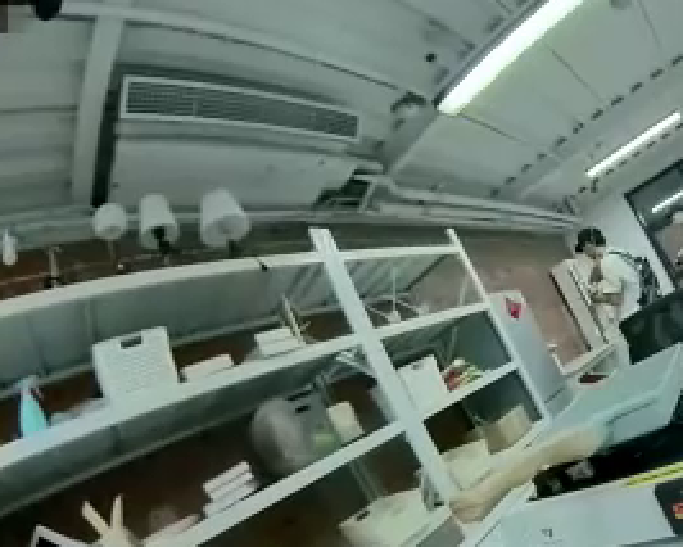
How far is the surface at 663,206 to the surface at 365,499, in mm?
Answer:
4834
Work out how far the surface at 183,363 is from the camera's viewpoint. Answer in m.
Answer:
2.009
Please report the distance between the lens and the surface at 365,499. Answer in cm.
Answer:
194.7
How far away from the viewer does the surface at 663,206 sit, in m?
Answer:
3.822
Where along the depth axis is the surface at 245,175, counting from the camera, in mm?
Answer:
2343
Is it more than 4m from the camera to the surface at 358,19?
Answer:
no
